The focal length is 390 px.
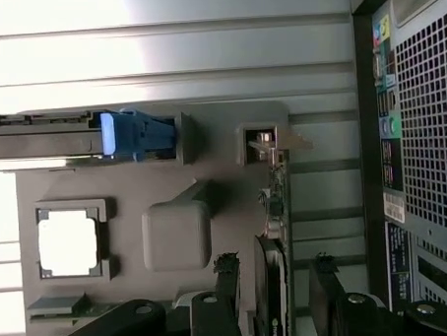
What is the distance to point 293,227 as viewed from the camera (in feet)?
1.040

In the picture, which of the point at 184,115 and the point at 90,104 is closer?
the point at 184,115

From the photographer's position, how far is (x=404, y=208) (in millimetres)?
256

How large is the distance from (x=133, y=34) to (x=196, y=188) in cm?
14.6

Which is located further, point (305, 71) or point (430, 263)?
point (305, 71)

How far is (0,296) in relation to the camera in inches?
13.21

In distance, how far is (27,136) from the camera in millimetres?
165

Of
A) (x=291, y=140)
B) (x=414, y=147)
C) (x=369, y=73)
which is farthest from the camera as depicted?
(x=369, y=73)

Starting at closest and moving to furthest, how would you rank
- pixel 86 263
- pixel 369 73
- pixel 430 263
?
1. pixel 430 263
2. pixel 369 73
3. pixel 86 263

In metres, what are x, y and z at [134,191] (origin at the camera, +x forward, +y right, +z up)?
(0.317, -0.071, -0.019)

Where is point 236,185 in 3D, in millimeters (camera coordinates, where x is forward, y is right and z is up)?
(311, 11, -14)

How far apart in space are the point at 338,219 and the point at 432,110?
0.434 ft

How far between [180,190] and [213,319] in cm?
22.3

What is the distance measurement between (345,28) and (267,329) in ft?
0.763

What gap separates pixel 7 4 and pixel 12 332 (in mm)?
269

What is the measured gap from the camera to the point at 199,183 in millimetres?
296

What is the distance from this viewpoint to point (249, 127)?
10.58 inches

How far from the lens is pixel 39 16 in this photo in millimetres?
320

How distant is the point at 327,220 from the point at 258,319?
3.74 inches

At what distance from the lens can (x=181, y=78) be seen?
0.315 metres

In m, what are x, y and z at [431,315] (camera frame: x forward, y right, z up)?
(0.094, 0.052, -0.037)

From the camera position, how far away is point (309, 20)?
304mm
